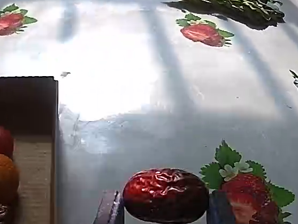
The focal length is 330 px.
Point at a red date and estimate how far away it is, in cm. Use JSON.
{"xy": [165, 194], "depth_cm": 11.4}
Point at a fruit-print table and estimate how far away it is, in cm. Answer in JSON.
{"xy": [146, 74], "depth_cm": 34.6}
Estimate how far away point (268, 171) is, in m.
0.272
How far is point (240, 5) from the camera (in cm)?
47.8
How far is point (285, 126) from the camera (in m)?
0.316
